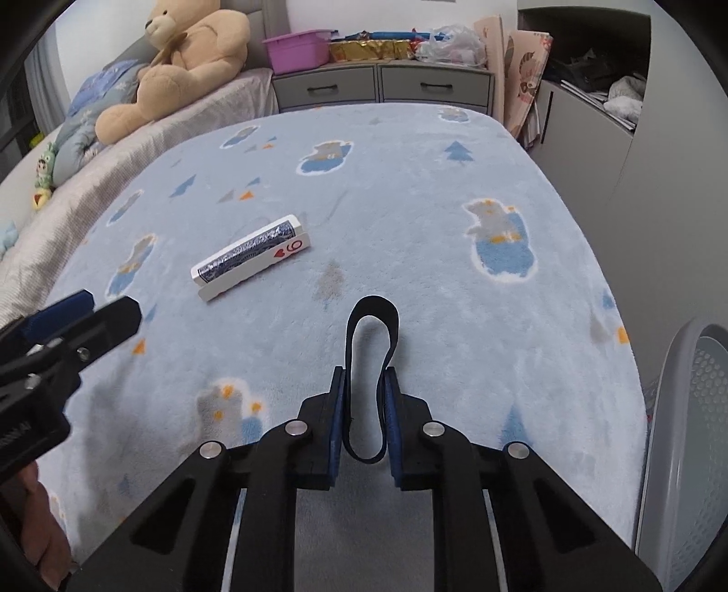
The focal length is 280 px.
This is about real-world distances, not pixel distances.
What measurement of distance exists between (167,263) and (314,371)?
17.9cm

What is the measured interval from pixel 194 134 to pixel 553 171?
121.8 cm

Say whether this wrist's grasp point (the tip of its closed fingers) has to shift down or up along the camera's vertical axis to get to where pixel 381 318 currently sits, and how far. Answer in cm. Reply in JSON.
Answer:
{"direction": "up", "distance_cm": 3.0}

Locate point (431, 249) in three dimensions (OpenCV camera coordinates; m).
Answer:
(0.045, -0.038, 0.182)

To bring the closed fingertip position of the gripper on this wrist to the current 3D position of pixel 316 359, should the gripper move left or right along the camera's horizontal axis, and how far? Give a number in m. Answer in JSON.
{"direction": "left", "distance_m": 0.026}

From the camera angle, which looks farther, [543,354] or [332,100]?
[332,100]

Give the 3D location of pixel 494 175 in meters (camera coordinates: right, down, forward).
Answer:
(0.130, -0.129, 0.236)

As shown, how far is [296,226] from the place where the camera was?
7.36 inches

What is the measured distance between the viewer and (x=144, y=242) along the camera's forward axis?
233 mm

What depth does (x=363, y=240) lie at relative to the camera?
0.192 meters

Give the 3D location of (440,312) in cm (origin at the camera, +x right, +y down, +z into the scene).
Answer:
(4.3, 0.4, 15.4)

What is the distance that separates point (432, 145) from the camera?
0.913 ft

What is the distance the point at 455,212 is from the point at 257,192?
0.188 m

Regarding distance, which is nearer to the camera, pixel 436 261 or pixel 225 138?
pixel 436 261

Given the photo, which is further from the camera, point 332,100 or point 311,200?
point 332,100

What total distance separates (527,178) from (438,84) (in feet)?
3.213

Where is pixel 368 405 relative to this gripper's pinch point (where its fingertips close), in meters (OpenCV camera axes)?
(0.001, 0.011, -0.001)

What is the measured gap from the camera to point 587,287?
0.153 meters

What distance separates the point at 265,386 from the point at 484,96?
126.8 centimetres

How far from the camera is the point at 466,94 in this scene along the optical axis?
0.851 m

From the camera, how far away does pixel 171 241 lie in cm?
22.3

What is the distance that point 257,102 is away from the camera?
2.716 ft

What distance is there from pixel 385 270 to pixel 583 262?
15.8 centimetres

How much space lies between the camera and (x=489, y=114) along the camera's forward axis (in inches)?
35.36

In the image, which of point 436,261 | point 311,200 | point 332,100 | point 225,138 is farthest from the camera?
point 332,100

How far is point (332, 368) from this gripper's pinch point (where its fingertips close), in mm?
21

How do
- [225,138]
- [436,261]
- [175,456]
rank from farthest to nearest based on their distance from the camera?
[225,138] > [436,261] > [175,456]
